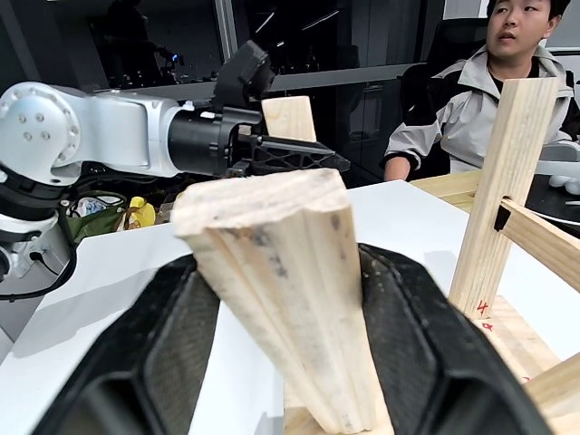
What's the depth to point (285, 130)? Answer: 23.3cm
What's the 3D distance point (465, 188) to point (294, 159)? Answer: 55.8cm
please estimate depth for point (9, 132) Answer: 18.7cm
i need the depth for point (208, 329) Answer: 7.9cm
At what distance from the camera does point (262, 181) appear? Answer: 7.7cm
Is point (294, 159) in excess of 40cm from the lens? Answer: no
